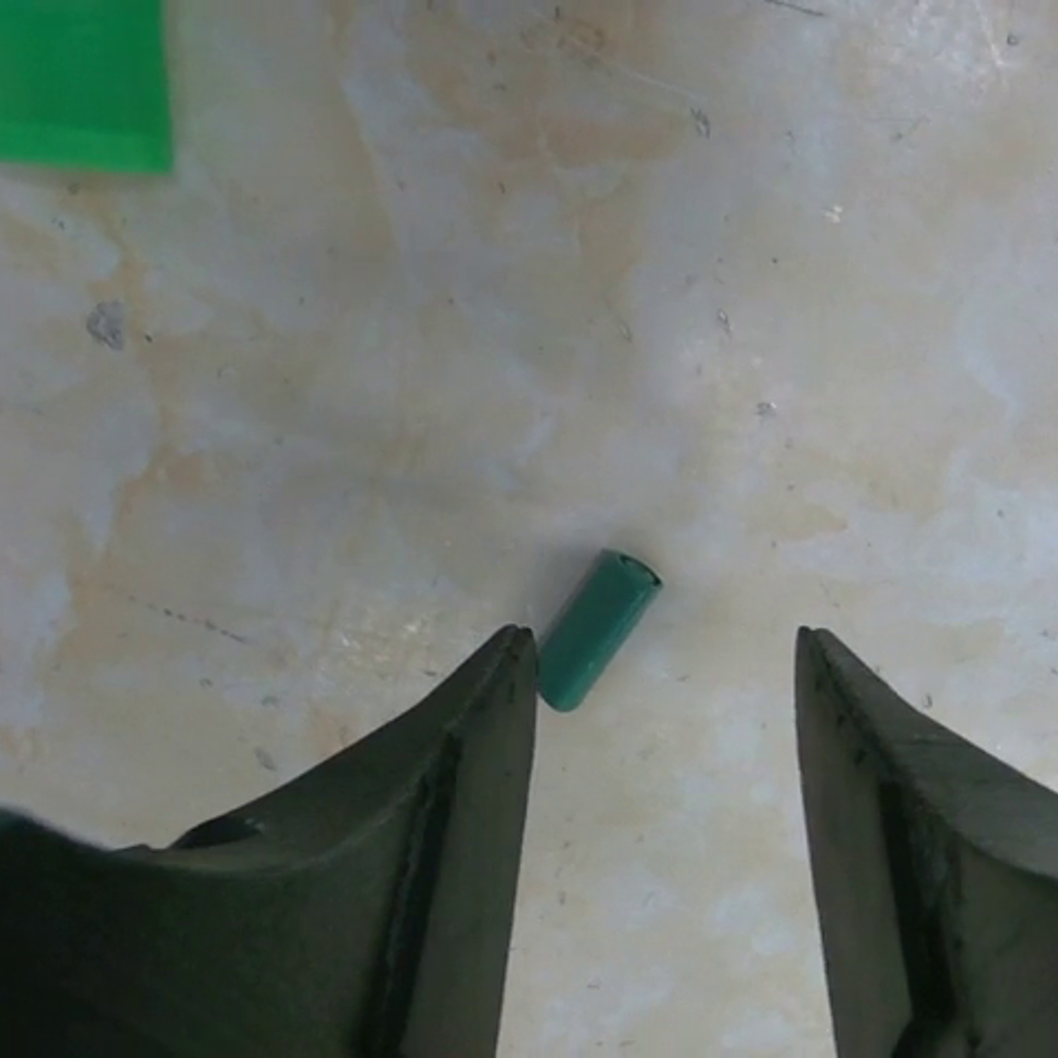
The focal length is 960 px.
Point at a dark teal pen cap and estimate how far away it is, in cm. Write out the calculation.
Position in the image: (600, 629)
Opposite edges: (560, 609), (618, 649)
Apparent size = √((618 − 560)² + (649 − 609)²) = 70 px
Actual size ≈ 1.4 cm
Distance = focal length × actual size ÷ apparent size = 960 × 1.4 ÷ 70 = 19.2 cm
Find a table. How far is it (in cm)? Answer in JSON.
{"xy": [1041, 331], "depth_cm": 17.8}
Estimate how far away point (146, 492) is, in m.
0.163
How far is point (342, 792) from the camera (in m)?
0.083
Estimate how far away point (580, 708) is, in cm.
19.4
